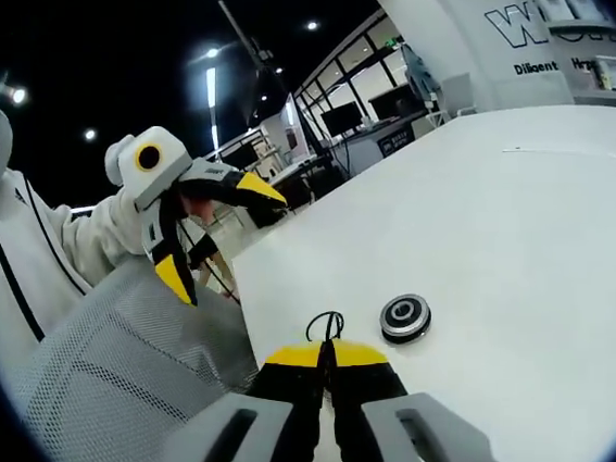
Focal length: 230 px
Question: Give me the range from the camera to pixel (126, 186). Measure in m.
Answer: 0.175 meters

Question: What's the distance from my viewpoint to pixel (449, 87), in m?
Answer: 1.647 meters

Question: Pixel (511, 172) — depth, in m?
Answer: 0.261 meters

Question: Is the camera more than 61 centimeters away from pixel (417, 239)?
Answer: No

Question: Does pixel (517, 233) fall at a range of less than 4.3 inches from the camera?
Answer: No

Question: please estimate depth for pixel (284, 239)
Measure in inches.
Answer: 21.1 inches

